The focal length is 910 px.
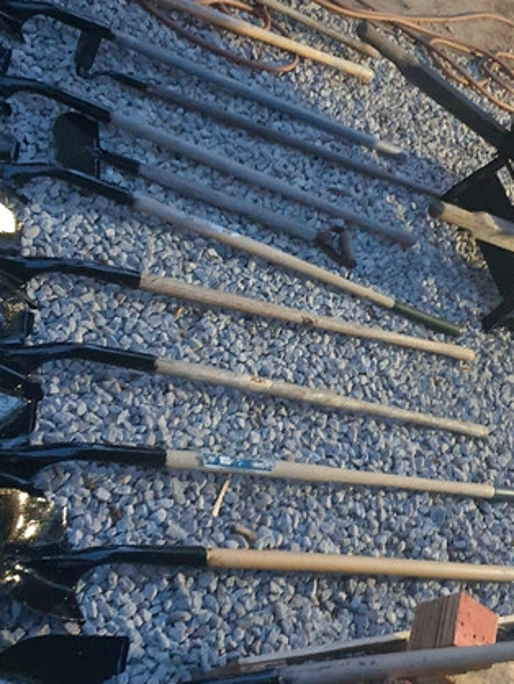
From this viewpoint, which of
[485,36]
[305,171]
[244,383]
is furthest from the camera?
[485,36]

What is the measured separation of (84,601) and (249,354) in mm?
1269

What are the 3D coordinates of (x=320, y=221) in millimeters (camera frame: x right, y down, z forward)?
(318, -605, 4525)

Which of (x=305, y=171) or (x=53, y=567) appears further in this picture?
(x=305, y=171)

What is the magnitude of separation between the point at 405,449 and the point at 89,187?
178 cm

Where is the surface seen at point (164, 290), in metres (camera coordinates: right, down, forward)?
(-0.37, -0.21, 3.72)

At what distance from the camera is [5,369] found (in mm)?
3197

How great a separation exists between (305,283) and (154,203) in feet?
2.65

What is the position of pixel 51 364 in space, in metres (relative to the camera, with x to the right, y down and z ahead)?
(-0.76, 0.08, 3.45)

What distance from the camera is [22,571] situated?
9.36 feet

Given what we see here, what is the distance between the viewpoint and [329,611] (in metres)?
3.44

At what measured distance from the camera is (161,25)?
4.72 metres

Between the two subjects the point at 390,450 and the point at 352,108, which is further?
the point at 352,108

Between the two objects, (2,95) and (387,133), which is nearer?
(2,95)

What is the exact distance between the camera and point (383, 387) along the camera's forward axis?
4170 mm

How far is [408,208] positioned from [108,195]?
184 centimetres

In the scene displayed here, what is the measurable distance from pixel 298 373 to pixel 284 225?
29.8 inches

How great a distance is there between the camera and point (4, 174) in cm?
363

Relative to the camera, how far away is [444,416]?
13.9 feet

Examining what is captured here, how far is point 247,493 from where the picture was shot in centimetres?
355

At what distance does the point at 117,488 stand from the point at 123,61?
7.43 ft

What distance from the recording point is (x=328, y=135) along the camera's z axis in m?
4.94

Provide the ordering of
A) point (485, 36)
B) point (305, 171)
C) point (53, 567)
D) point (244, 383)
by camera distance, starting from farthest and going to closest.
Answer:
point (485, 36), point (305, 171), point (244, 383), point (53, 567)
